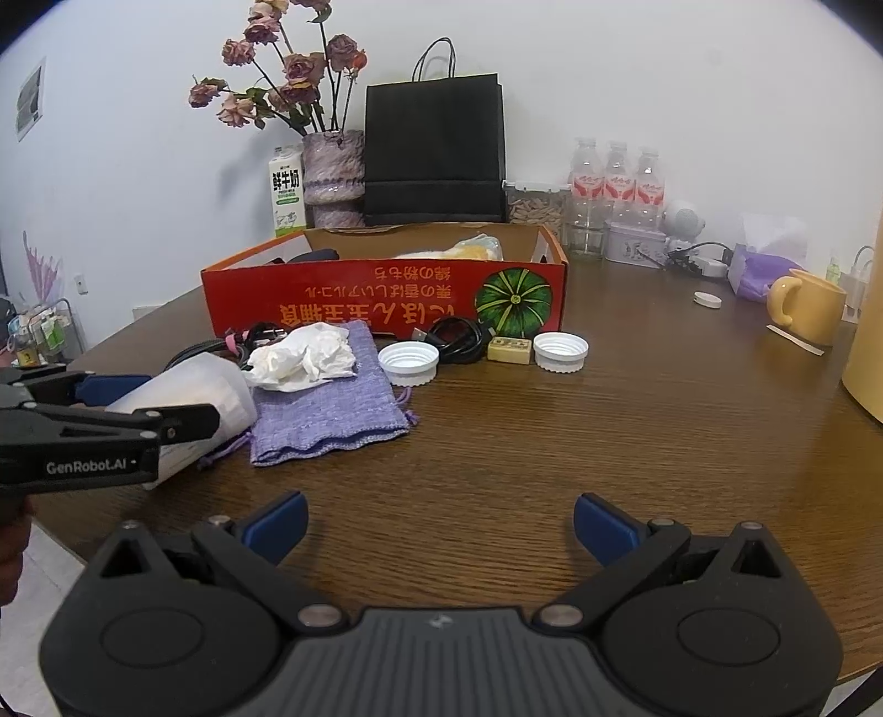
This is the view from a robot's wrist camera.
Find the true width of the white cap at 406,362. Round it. 4 centimetres.
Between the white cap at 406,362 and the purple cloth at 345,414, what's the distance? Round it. 6 centimetres.
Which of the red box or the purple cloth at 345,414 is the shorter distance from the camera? The purple cloth.
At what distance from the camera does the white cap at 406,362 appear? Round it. 28 centimetres.
